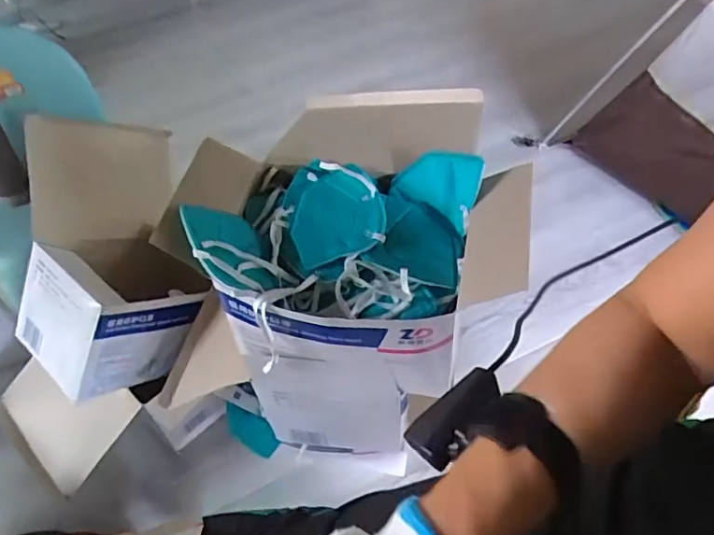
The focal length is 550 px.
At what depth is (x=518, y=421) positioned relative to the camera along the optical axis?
12.33 inches

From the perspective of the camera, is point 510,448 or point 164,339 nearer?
point 510,448

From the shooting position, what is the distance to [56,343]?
0.831m

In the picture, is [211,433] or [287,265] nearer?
[287,265]

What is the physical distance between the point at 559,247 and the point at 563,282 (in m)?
0.096

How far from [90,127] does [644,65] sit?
127.9 cm

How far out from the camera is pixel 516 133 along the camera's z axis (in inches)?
64.03

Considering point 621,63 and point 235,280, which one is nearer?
point 235,280

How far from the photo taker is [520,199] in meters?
0.644

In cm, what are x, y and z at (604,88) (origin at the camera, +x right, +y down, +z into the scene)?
(64.8, -47.0, 145.5)

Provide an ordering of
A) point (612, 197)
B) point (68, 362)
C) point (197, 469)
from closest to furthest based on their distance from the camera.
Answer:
point (68, 362) → point (197, 469) → point (612, 197)

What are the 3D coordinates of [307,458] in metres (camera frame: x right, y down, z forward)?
(-0.086, 0.337, 0.961)

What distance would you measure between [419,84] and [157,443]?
1613 millimetres

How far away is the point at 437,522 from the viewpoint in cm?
28.7

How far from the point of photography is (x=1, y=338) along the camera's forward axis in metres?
1.132

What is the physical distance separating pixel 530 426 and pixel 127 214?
0.833m

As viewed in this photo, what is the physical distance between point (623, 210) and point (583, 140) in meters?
0.297

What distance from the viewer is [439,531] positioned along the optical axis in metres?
0.283

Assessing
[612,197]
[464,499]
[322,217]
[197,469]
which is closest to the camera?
[464,499]

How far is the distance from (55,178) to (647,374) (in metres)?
0.866

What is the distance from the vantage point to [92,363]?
0.825 metres

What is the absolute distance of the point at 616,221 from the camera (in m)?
1.348

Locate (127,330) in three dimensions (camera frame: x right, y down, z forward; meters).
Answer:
(-0.352, 0.096, 0.840)
